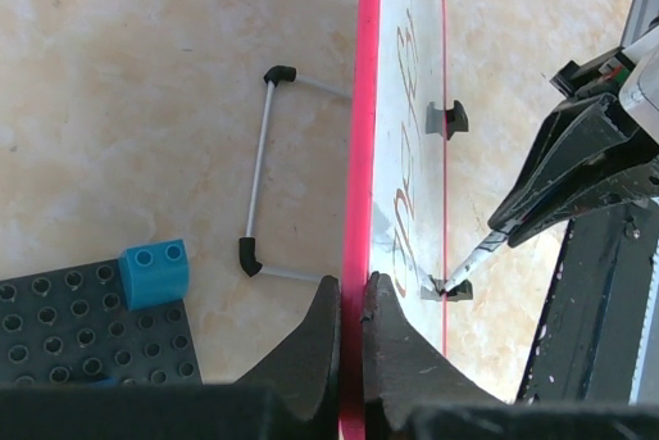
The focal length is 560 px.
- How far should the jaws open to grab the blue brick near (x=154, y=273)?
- Just about 3.5 cm.
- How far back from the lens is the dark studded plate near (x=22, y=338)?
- It's about 28.5 cm away.
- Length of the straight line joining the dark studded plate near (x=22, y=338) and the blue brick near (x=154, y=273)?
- roughly 7.3 cm
